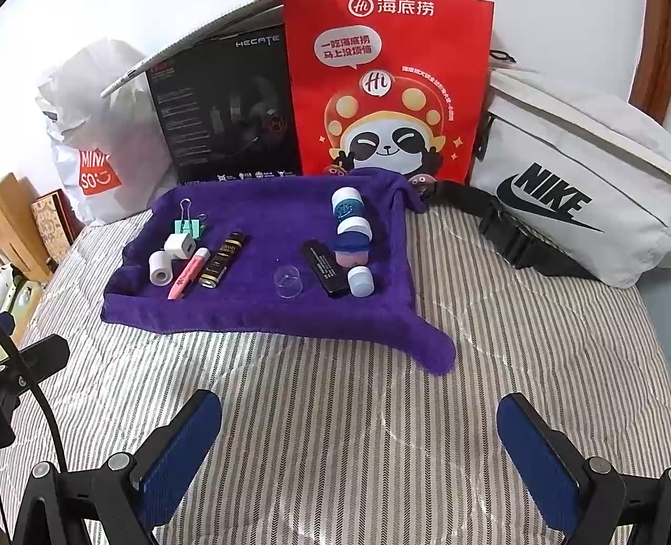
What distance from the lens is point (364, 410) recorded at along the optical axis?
24.2 centimetres

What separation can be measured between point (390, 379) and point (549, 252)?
0.23 metres

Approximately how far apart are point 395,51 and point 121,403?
0.47m

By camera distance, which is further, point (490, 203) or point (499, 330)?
point (490, 203)

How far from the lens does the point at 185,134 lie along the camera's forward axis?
413 millimetres

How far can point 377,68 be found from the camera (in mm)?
318

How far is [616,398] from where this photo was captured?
8.20 inches

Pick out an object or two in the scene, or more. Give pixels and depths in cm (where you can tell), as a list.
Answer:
- clear round lid (288,281)
- red paper bag (390,85): 32.9 cm
- purple towel (258,314): 27.6 cm
- dark gold-lettered bottle (223,260): 35.3 cm
- white Nike pouch (585,175): 26.4 cm
- pink marker (189,272): 34.2 cm

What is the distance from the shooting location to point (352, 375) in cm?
26.3

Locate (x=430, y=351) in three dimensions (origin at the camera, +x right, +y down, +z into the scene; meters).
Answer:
(0.077, 0.064, 0.251)

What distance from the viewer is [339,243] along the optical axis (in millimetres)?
320

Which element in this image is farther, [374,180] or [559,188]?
[374,180]

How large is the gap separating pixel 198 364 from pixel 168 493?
0.24 meters

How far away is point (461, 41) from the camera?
27.3 centimetres

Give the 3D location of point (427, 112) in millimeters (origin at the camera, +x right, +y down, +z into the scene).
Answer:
(106, -194, 343)

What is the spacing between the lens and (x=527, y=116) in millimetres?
295

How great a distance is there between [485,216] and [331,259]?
7.51 inches

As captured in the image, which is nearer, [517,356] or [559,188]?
[517,356]
